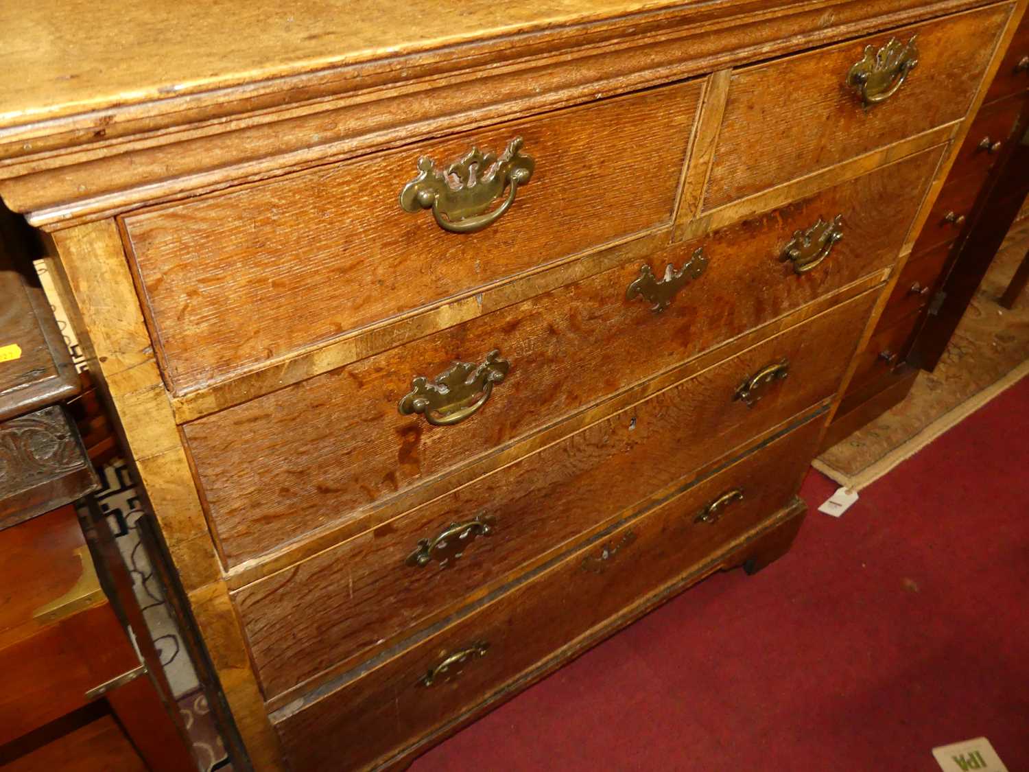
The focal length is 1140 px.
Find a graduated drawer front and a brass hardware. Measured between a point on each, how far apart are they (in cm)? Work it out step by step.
Graduated drawer front: pixel (545, 370), depth ≈ 108.4 cm
Brass hardware: pixel (468, 187), depth ≈ 88.2 cm
Difference in the image plane ≈ 15.3 cm
Depth difference = 108.4 − 88.2 = 20.2 cm
Straight-line distance = √(difference in the image plane² + depth difference²) = √(15.3² + 20.2²) = 25.3 cm
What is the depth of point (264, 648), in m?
1.07
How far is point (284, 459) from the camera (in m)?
0.94
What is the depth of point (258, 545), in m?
0.99
